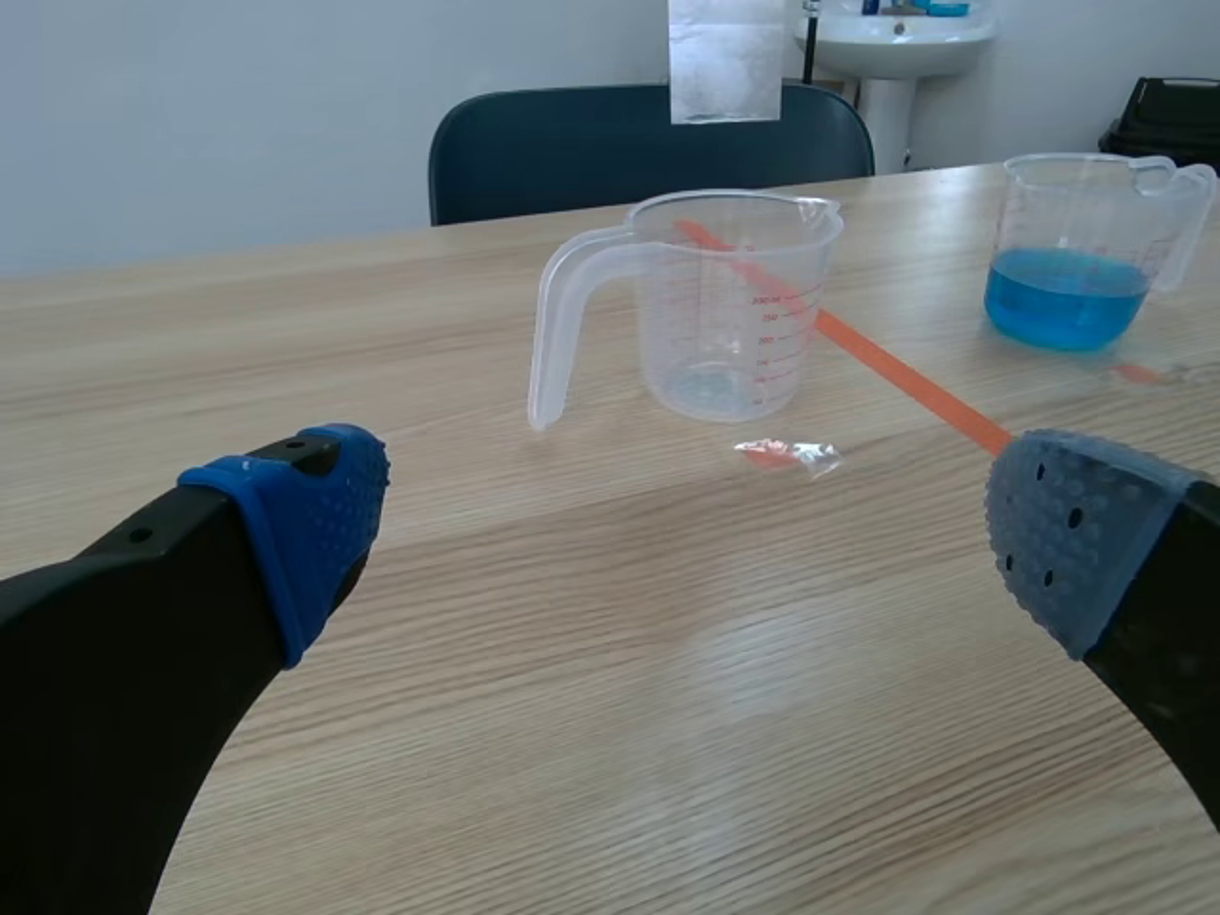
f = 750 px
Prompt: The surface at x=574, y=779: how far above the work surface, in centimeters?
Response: 0.0

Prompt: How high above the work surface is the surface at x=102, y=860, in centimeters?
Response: 11.9

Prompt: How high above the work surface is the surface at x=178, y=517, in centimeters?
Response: 13.6

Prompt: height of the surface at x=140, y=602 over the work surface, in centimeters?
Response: 13.5

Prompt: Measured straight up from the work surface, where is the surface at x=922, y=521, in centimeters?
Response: 0.0

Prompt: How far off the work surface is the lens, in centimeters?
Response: 18.3

